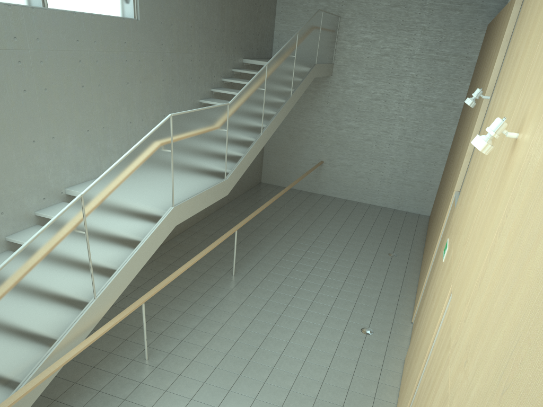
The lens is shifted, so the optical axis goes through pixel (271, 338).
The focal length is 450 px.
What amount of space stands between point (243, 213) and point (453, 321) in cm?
829

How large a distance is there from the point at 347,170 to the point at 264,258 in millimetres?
4946

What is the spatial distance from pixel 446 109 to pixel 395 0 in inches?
99.2

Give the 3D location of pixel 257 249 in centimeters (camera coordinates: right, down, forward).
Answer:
(-26, -172, 875)

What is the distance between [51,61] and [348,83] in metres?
7.78

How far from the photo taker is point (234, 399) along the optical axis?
5.13m

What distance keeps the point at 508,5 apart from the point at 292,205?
6.33 metres

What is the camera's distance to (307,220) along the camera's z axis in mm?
10446

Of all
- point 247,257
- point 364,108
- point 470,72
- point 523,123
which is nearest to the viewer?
point 523,123

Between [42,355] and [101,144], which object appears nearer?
[42,355]

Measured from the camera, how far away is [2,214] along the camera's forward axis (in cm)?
500

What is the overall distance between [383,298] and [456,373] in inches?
215

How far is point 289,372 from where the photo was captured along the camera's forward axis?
222 inches

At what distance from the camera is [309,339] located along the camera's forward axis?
632 cm

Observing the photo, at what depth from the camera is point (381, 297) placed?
7601mm

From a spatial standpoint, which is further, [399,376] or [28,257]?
[399,376]

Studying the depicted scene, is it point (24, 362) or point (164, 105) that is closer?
point (24, 362)

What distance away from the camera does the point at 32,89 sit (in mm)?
4942

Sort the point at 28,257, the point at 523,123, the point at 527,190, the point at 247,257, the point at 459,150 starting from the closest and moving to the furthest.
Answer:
the point at 527,190
the point at 523,123
the point at 28,257
the point at 459,150
the point at 247,257

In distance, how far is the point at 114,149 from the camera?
648 centimetres

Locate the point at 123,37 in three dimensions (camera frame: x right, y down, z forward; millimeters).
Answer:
(-1986, -4048, 6057)

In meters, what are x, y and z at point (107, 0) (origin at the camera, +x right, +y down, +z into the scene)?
(-2.06, -4.24, 5.66)

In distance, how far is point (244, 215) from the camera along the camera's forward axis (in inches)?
406
